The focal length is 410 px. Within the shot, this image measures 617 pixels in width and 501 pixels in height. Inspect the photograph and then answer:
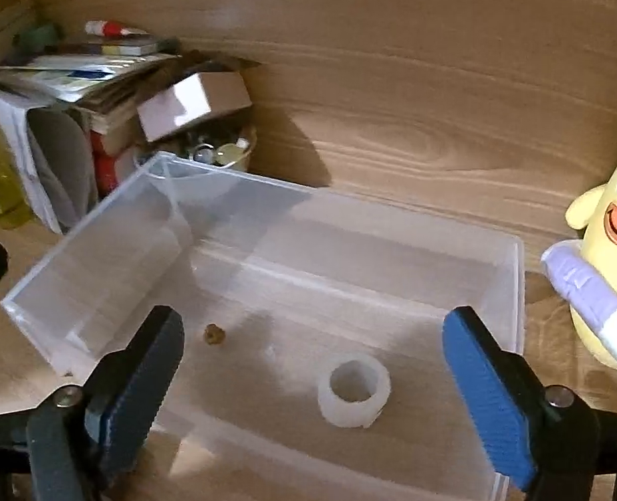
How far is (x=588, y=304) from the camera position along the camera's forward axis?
0.188 meters

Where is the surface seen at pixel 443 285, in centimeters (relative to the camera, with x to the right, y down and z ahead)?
(9.0, 2.5, 26.6)

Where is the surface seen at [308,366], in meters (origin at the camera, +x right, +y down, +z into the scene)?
(0.000, 0.073, 0.251)

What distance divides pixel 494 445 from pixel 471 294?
0.197 m

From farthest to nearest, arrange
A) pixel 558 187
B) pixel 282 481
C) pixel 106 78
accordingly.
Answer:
pixel 558 187 → pixel 106 78 → pixel 282 481

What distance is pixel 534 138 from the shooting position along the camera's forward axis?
11.06 inches

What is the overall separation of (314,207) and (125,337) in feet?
0.520

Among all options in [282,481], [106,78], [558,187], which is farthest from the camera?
[558,187]

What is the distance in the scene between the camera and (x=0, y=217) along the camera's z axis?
33.5 centimetres

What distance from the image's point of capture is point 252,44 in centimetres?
31.9

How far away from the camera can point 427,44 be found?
26.8 cm

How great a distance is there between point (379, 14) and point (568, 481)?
30.4cm

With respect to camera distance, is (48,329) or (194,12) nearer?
(48,329)

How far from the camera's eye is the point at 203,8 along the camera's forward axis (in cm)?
31.1

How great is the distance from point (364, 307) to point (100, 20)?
0.394 metres

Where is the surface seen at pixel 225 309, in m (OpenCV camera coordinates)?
(-0.058, 0.042, 0.283)

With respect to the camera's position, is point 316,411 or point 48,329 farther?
point 316,411

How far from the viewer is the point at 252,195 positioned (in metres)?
0.273

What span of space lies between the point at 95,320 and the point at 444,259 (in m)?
0.233

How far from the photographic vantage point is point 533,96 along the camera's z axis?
0.854 feet

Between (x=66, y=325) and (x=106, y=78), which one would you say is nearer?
(x=66, y=325)

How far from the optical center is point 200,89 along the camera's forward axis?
0.944ft
